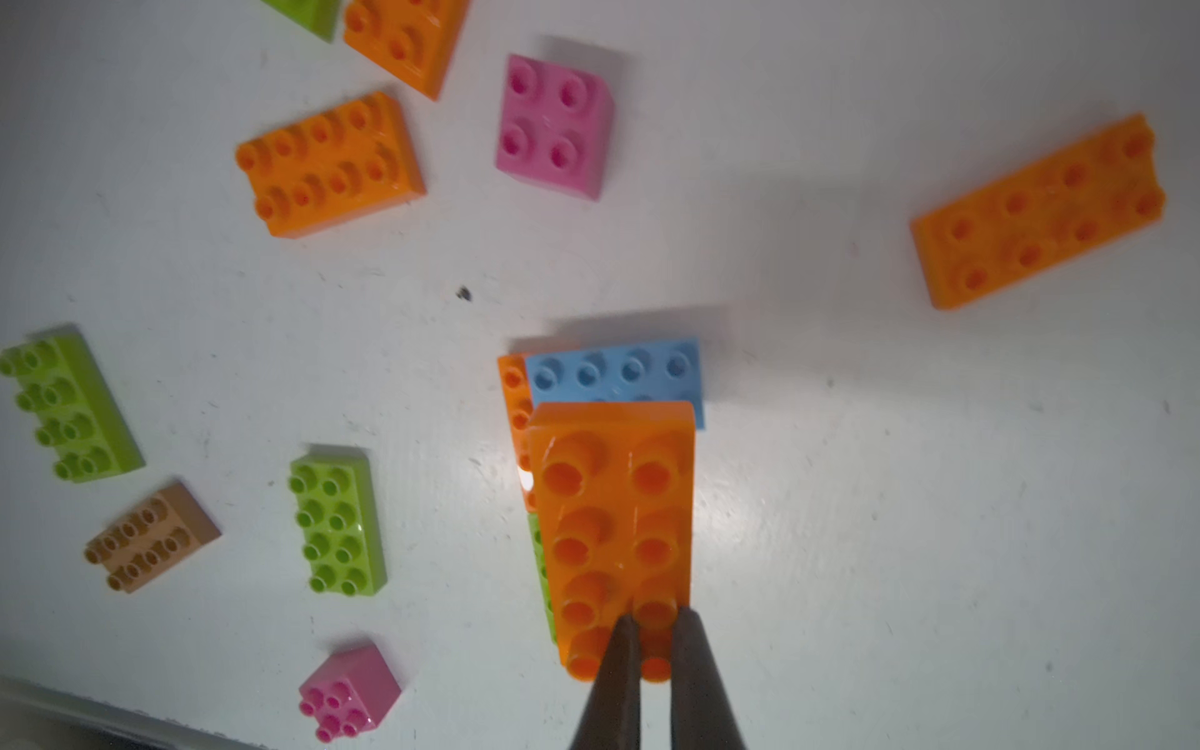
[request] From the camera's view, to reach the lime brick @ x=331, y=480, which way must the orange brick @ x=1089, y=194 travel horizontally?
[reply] Left.
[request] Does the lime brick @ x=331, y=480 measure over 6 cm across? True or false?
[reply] False.
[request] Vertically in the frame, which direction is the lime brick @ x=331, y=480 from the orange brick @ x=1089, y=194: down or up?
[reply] Down.
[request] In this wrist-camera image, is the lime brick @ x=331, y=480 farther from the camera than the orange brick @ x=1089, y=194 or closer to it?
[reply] Farther.
